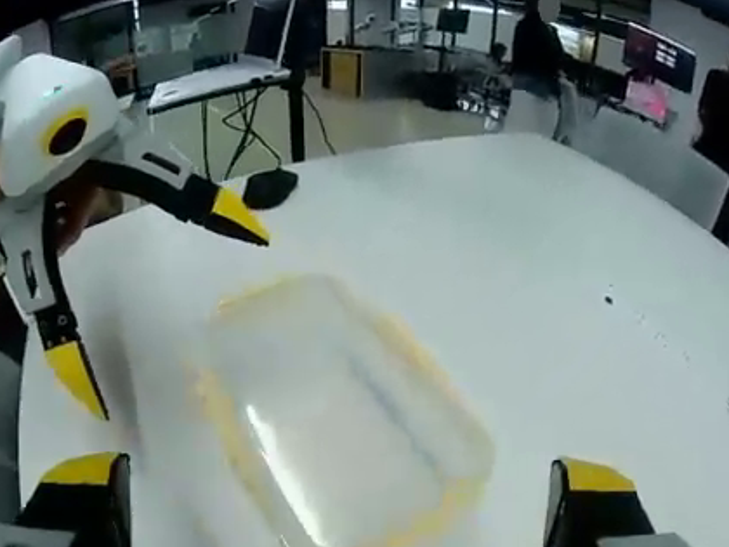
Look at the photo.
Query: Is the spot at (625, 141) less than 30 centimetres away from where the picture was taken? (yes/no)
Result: no
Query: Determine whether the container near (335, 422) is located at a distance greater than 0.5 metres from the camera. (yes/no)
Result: no
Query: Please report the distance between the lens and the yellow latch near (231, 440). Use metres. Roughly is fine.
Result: approximately 0.22 metres
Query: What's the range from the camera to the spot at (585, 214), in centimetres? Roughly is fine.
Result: approximately 53 centimetres
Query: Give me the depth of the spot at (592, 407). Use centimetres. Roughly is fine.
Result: approximately 25 centimetres
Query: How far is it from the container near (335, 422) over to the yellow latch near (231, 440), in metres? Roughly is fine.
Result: approximately 0.07 metres
